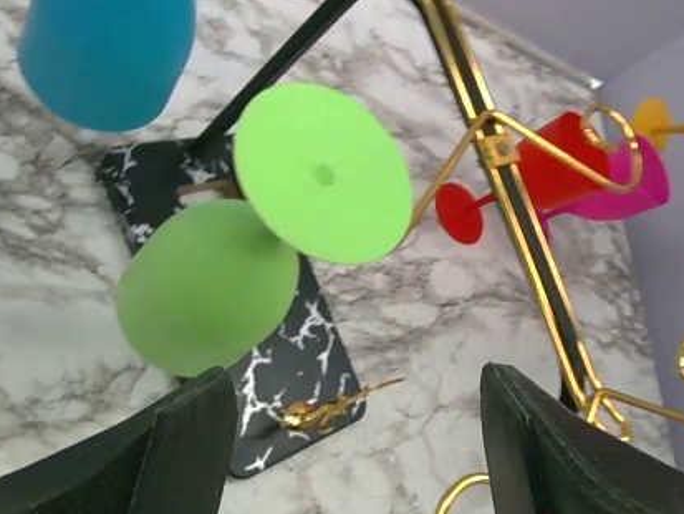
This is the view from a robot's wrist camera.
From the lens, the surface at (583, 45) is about nine hundred eighty-two millimetres away.
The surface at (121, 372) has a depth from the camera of four hundred fifty-nine millimetres.
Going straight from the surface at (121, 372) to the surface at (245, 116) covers two hundred eighty-four millimetres.
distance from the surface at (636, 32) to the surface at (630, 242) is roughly three hundred fourteen millimetres
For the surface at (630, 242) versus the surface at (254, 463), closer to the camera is the surface at (254, 463).
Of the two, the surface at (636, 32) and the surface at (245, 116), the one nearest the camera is the surface at (245, 116).
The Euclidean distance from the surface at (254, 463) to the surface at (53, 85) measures two hundred eighty millimetres.
